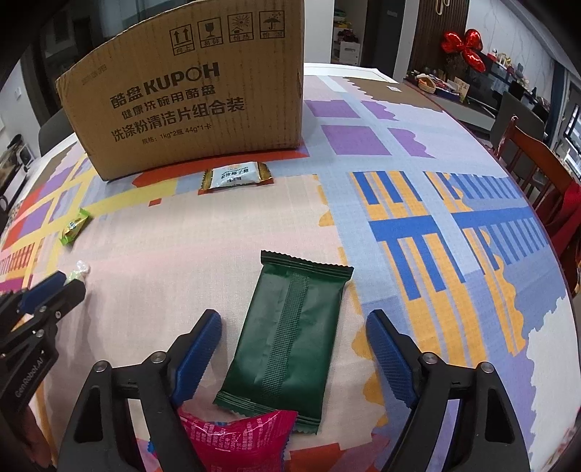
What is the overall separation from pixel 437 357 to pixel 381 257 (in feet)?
0.271

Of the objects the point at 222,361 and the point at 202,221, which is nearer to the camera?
the point at 222,361

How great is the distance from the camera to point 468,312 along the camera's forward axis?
0.118m

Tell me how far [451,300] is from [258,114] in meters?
0.206

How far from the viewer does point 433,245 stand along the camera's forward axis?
146 millimetres

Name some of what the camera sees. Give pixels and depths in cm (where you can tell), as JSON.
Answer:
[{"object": "white-and-gold packet", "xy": [236, 175], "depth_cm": 16.8}, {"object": "red wooden chair", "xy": [528, 150]}, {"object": "dark green packet", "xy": [290, 341], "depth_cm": 10.4}, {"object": "pink packet", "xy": [239, 439], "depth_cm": 6.4}]

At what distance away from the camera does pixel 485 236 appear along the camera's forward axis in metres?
0.152

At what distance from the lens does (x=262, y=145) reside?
7.45 inches

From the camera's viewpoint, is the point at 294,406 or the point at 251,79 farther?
the point at 251,79

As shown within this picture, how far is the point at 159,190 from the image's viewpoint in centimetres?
17.6

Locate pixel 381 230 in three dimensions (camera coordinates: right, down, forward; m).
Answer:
(0.063, -0.014, 0.153)

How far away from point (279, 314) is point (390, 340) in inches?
2.23

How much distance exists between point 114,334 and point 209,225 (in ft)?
0.356

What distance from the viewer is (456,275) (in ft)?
0.437

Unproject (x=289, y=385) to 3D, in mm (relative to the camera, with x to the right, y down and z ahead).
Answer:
(-2, 65, 93)

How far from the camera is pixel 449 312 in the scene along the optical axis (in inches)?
4.69

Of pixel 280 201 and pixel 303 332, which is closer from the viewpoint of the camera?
pixel 303 332

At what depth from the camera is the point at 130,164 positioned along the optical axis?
17.6 centimetres
